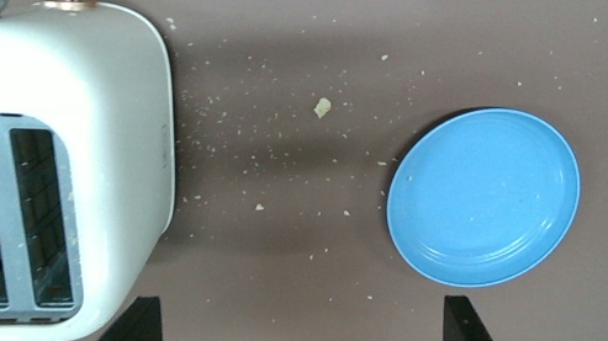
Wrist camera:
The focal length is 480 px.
What's the minimum gripper opening that fits around the blue plate at (486,195)? Answer in cm.
20.1 centimeters
Does the blue plate at (486,195) or the white toaster at (48,182) sit farther from the camera?
the blue plate
